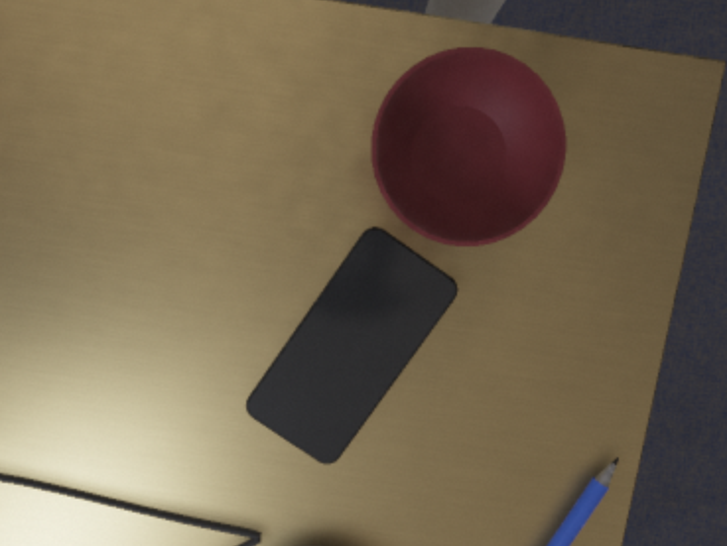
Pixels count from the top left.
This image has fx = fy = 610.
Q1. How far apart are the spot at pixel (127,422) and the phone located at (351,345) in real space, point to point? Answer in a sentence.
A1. A straight line from the spot at pixel (127,422) to the phone located at (351,345) would be 16.8cm long.

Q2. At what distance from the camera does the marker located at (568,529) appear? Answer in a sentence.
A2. The marker located at (568,529) sits 41.7cm from the camera.

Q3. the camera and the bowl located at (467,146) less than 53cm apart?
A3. Yes

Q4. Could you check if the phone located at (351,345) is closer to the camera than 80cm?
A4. Yes

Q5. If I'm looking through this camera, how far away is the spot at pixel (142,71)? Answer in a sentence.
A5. The camera sees the spot at pixel (142,71) at a depth of 39.9cm.

